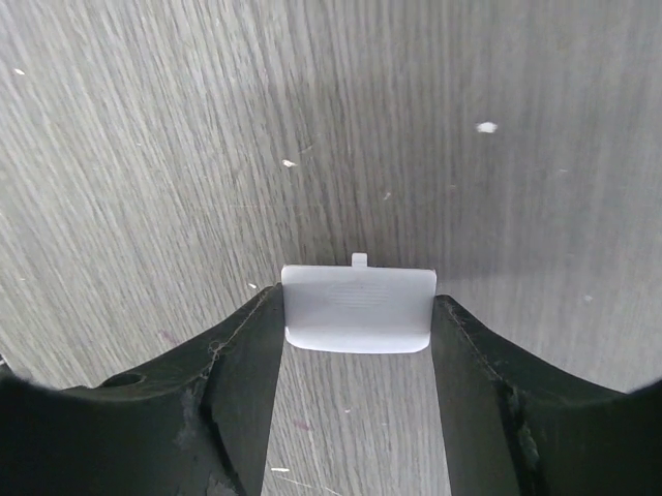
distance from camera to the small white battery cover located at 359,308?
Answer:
roughly 14.7 cm
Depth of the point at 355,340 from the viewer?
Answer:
roughly 15.1 cm
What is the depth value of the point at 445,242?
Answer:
roughly 15.4 cm
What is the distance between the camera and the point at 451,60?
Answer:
roughly 12.4 cm
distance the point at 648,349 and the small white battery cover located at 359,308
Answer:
roughly 12.9 cm
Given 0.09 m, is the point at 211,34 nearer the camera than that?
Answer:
nope
